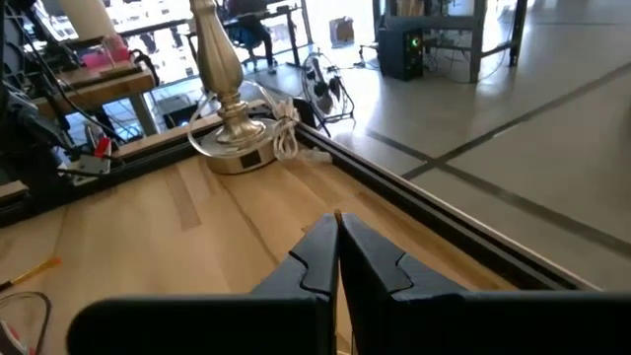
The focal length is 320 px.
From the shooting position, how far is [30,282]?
13.31 inches

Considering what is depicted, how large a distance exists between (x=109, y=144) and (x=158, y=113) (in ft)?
5.70

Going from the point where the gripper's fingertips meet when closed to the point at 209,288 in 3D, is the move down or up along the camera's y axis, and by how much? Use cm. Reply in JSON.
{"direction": "down", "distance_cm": 8.4}

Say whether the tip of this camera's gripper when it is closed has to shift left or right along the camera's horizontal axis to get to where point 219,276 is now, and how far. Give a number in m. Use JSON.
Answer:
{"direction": "left", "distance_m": 0.098}

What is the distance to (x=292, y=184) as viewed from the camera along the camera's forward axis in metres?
0.41

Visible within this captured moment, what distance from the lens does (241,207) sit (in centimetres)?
38.9

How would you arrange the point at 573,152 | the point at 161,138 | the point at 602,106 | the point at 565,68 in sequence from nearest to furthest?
the point at 161,138 < the point at 573,152 < the point at 602,106 < the point at 565,68

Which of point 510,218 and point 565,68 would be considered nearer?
point 510,218

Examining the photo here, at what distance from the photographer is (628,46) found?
9.646ft

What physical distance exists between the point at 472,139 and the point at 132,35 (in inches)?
162.75

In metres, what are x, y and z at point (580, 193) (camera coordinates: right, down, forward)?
(1.261, 0.090, 1.495)

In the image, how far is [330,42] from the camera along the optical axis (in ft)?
15.74

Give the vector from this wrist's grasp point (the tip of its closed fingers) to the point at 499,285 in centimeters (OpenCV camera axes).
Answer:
(12.9, 6.4, 12.8)

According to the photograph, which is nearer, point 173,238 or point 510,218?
point 173,238

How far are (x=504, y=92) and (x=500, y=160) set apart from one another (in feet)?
3.67

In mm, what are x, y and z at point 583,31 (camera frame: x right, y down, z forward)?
(3043, -1619, 3569)

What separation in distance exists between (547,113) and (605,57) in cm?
132.7

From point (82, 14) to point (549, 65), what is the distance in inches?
139.30

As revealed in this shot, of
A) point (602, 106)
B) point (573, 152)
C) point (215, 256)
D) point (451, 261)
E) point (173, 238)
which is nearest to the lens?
point (451, 261)

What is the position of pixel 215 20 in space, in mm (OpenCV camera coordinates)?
(-127, -201, 413)

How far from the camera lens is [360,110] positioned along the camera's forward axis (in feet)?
9.21

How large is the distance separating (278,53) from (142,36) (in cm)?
176.6

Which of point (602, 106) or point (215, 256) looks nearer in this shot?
point (215, 256)

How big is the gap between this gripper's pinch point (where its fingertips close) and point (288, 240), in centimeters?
22.3

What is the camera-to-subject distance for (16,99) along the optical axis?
422 millimetres

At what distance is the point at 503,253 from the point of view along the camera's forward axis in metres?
0.24

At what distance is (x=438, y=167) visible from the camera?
1.88m
